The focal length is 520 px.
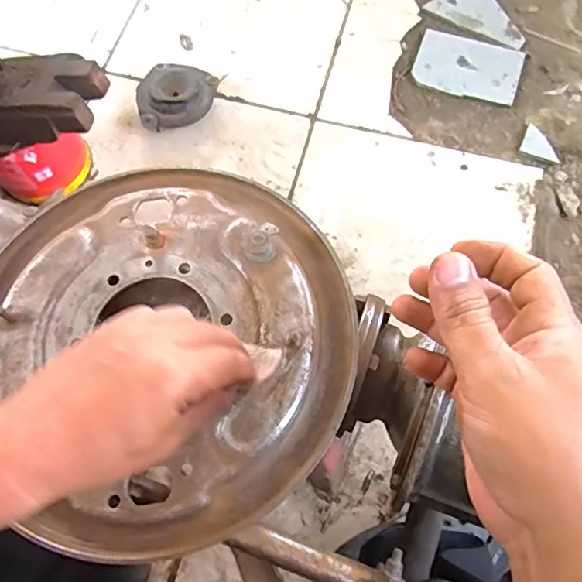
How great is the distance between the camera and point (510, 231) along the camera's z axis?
82.7cm

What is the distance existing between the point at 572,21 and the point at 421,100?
355 millimetres

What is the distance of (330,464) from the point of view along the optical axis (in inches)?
25.69

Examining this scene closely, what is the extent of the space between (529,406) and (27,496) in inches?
8.74

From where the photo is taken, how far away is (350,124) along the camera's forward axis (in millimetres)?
908

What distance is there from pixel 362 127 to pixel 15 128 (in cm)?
54.1

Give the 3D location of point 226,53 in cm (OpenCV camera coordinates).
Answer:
(-12.1, -44.4, 97.0)

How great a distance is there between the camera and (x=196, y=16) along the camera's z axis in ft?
3.257

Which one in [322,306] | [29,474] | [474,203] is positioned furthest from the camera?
[474,203]

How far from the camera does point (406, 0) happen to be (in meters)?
1.007

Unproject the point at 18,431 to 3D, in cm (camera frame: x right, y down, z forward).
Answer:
(-12.8, 6.6, 24.4)

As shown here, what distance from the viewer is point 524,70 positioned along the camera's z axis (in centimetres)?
94.3

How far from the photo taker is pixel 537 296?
0.240 m

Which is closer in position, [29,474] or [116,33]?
[29,474]

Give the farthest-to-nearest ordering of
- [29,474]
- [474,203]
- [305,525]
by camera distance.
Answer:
1. [474,203]
2. [305,525]
3. [29,474]

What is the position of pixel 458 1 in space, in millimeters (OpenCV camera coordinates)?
(323, -559, 999)

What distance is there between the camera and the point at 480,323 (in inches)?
8.49

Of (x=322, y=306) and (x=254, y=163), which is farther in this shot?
(x=254, y=163)

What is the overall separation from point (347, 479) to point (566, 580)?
53.1cm

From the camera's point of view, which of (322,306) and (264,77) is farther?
(264,77)

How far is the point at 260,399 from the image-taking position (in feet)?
1.204

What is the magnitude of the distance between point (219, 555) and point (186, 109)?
0.683m

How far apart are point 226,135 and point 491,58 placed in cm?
50.6
